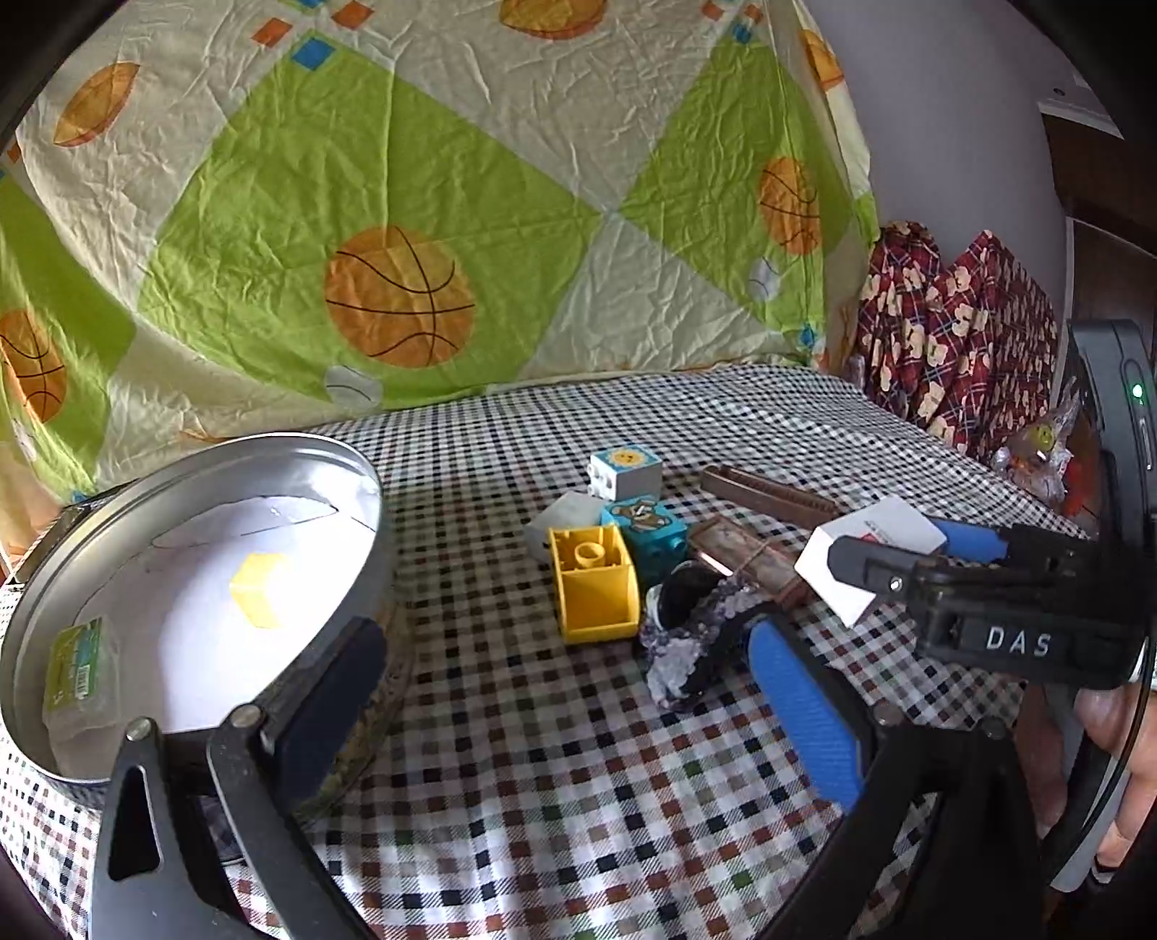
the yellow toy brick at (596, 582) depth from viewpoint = 0.180 m.
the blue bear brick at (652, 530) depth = 0.220 m.
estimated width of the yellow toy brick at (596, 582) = 0.033 m.
